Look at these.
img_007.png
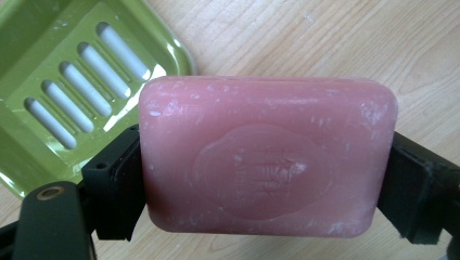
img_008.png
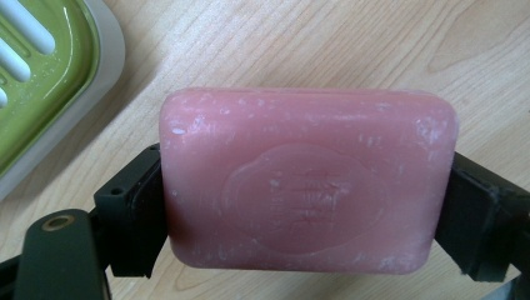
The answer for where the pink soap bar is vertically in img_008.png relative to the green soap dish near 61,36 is down.
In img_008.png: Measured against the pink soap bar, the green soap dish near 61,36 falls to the left in the image.
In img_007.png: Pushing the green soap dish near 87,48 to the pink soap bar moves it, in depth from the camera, closer
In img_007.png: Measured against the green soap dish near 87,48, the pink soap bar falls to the right in the image.
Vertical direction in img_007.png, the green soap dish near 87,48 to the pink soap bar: down.
